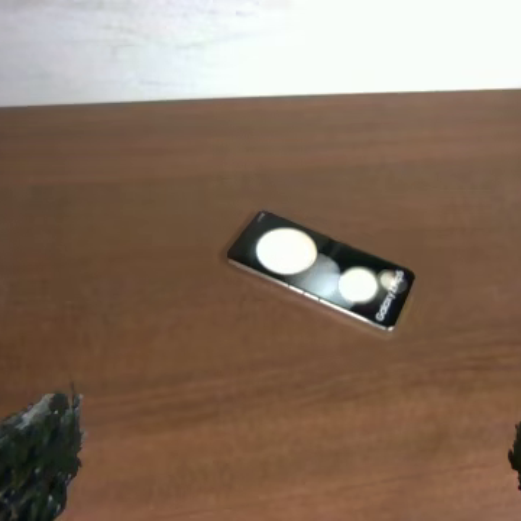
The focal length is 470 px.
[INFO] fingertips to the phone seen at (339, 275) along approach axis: 31.1 centimeters.
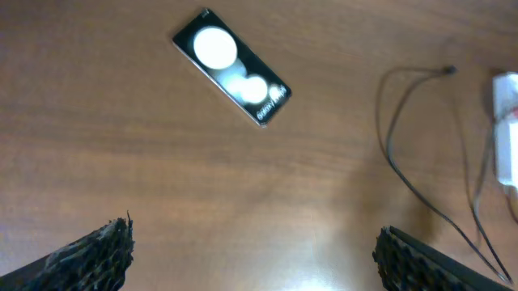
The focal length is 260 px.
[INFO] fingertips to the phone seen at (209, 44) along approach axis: 30.3 centimeters.
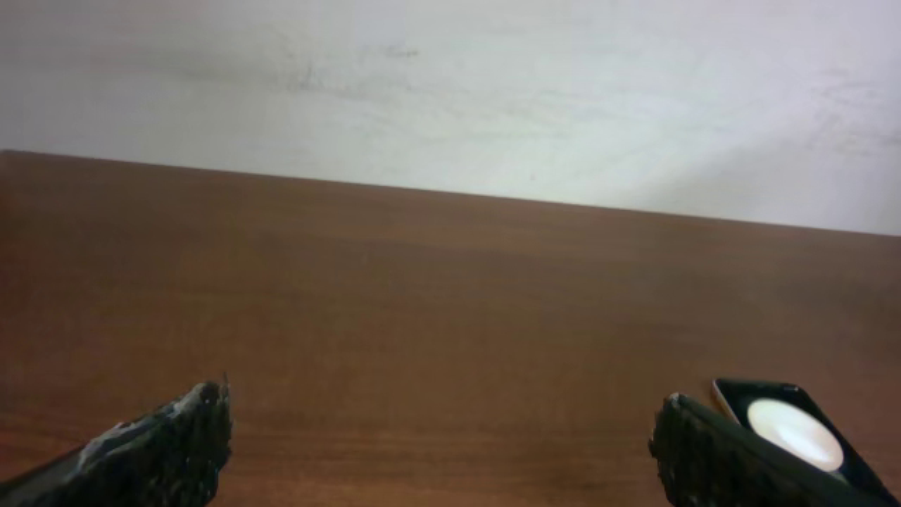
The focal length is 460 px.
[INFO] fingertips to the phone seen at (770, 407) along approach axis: 18.2 centimeters.
